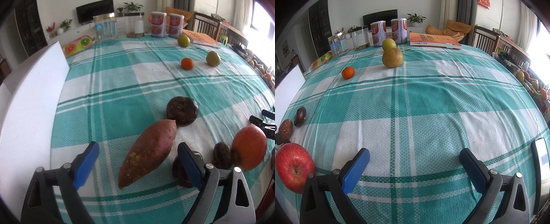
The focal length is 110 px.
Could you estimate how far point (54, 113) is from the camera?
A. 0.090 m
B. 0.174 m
B
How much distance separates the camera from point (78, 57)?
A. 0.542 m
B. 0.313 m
B
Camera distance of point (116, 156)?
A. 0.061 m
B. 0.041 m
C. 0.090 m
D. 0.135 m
D
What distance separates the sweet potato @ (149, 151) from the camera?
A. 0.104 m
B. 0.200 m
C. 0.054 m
A
